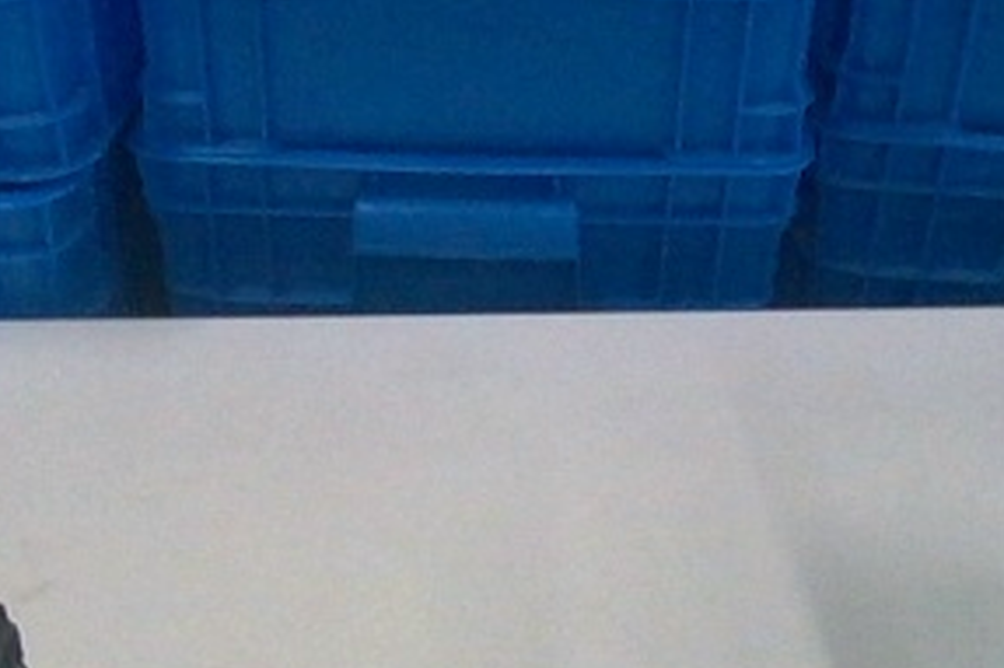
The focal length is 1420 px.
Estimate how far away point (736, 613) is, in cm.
45.4
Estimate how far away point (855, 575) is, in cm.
47.0
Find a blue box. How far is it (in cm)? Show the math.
Position in the image: (299, 232)
Edge pixels: (157, 230), (776, 240)
Span in pixels = sqrt((776 - 157)^2 + (240 - 230)^2) = 619 px
Physical span ≈ 28.7 cm
Distance = focal length * physical span / span in pixels = 1420 * 28.7 / 619 = 65.8 cm
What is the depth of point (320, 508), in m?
0.500
